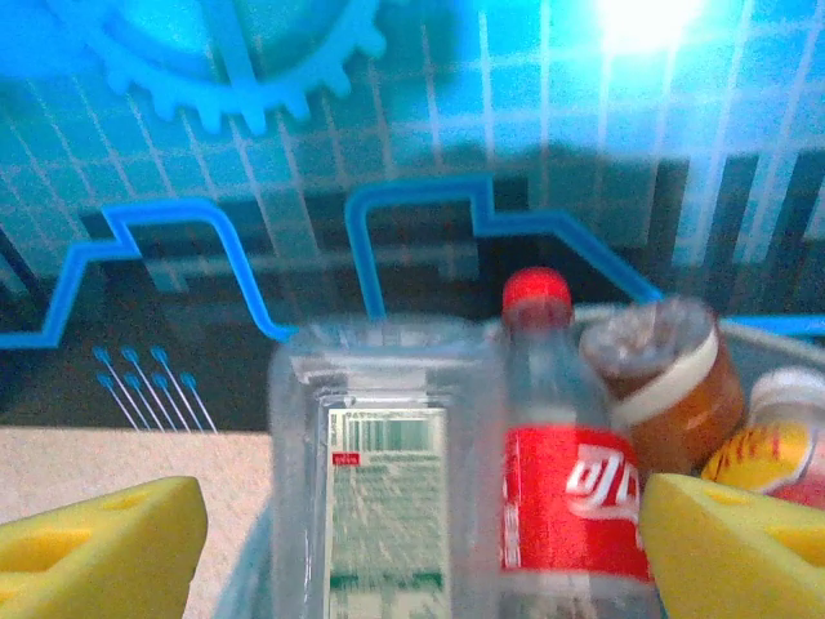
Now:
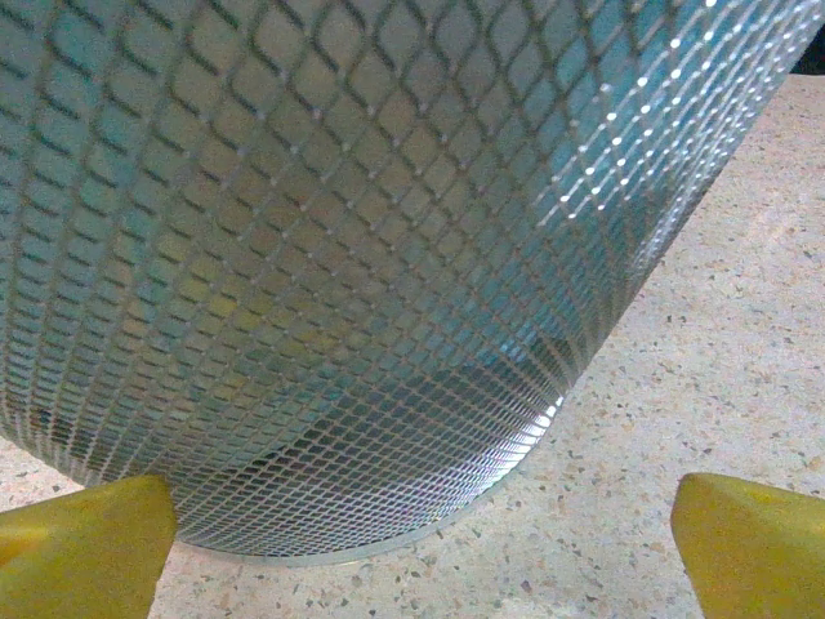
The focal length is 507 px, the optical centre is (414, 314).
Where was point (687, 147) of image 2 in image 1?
out of view
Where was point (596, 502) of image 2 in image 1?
out of view
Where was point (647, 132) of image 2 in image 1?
out of view
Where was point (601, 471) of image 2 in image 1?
out of view
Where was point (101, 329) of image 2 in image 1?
out of view
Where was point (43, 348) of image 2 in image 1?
out of view
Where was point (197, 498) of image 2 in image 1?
out of view
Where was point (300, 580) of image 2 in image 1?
out of view
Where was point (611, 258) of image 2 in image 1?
out of view
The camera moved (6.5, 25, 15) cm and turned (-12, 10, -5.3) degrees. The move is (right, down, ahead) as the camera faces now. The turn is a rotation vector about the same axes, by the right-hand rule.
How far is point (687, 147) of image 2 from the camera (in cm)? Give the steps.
Match in image 1: out of view, so can't triangulate
Depth by eye ≈ 7.4 cm
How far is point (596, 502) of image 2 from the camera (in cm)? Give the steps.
Match in image 1: out of view, so can't triangulate
Depth by eye ≈ 17.2 cm
